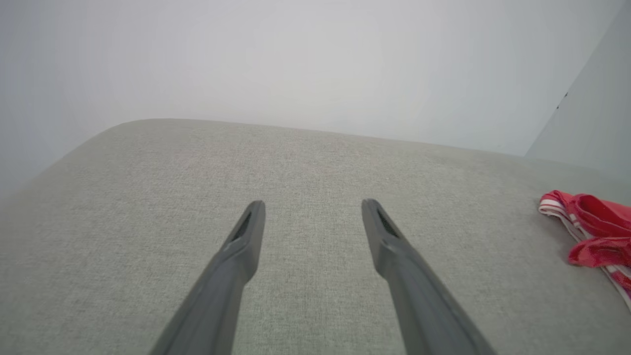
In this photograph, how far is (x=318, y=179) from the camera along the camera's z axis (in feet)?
1.019

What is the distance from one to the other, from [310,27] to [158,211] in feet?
1.493

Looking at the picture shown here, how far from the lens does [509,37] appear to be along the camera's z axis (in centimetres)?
54.5

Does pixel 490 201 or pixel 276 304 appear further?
pixel 490 201

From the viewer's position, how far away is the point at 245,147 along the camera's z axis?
0.367m

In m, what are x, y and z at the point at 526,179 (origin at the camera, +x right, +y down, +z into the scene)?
(0.346, 0.018, 0.388)

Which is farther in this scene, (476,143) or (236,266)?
(476,143)

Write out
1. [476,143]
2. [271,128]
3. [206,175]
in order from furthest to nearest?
[476,143] > [271,128] > [206,175]

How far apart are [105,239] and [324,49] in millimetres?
510

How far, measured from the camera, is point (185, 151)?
0.346 m

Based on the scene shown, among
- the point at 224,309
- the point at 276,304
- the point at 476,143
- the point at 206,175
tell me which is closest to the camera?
the point at 224,309

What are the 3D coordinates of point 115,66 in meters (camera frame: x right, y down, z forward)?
(-0.446, -0.229, 0.539)

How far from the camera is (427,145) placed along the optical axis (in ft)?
1.499

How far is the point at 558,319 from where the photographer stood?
0.645 ft

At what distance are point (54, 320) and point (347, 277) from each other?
0.214m

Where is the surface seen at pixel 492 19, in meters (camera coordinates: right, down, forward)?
(0.393, -0.326, 0.522)

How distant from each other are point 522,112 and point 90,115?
1.133 metres

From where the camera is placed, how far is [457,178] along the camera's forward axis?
354 mm

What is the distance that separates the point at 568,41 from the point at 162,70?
0.961 metres

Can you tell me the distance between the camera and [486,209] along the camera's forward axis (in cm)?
29.7

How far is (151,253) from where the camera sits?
0.205 metres

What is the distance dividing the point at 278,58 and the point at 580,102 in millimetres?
815

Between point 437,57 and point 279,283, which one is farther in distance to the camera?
point 437,57
